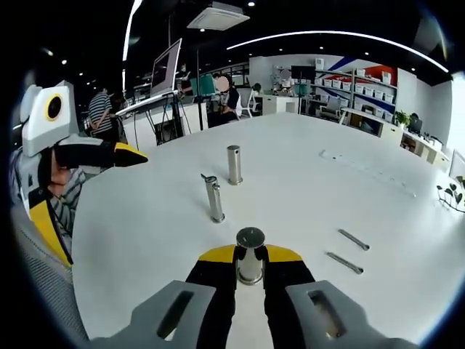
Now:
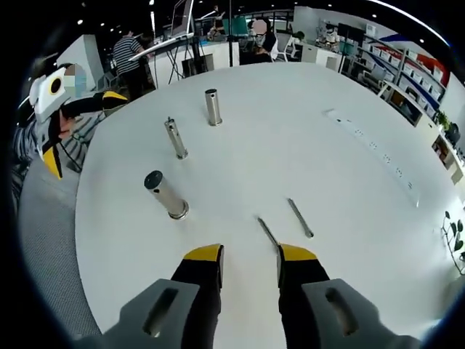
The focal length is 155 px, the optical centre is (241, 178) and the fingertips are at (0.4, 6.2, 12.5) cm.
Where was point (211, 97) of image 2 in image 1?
[235, 154]
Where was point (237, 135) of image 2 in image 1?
[264, 190]
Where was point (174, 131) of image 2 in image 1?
[216, 190]
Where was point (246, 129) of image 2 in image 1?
[269, 182]
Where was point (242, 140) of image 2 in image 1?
[272, 193]
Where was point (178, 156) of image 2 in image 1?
[214, 220]
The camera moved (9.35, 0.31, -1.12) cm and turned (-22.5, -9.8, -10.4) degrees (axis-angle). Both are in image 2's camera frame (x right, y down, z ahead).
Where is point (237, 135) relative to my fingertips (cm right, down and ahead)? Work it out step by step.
Match in image 1: (264, 190)
Lens distortion: small
Corrected for the turn = (264, 190) rotated by (22.5, 9.8, 10.4) degrees = (297, 134)
Shift in x = 297 − 237 = 60 px
Pixels from centre = 297 − 241 = 56 px
Depth = (focal length × move right − pixels from centre × move ahead) ÷ shift = (155 × 9.35 − 56 × (-1.12)) ÷ 60 = (1449.25 − (-62.72)) ÷ 60 = 1511.97 ÷ 60 = 25.2 cm
Right of the camera ≈ -0.8 cm
Down from the camera ≈ -7.2 cm
Offset = (right, down, depth) − fingertips = (-0.8, -7.2, 25.2) − (0.4, 6.2, 12.5) = (-1.2, -13.4, 12.7) cm
Would the fingertips close on that exact spot? no
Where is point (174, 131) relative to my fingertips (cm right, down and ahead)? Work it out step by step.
Match in image 1: (216, 190)
Lens distortion: too large to triangulate
Estimated depth ≈ 17.7 cm
Right of the camera ≈ -8.6 cm
Down from the camera ≈ -6.0 cm
Offset = (right, down, depth) − fingertips = (-8.6, -6.0, 17.7) − (0.4, 6.2, 12.5) = (-9.0, -12.2, 5.2) cm
Would the fingertips close on that exact spot? no
